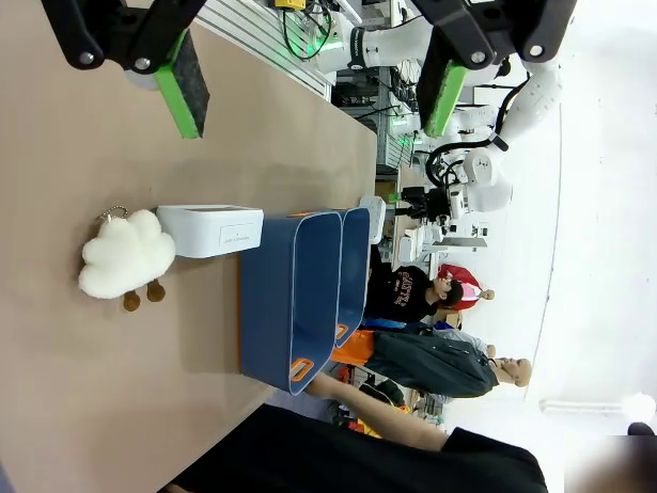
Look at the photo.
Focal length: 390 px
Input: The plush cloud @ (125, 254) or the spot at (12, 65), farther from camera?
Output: The plush cloud @ (125, 254)
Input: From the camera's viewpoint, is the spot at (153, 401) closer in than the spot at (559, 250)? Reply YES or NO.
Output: YES
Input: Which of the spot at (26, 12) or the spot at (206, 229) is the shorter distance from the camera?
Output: The spot at (26, 12)
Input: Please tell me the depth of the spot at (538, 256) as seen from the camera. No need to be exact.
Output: 500 cm
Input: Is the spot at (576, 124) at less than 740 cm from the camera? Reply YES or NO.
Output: YES
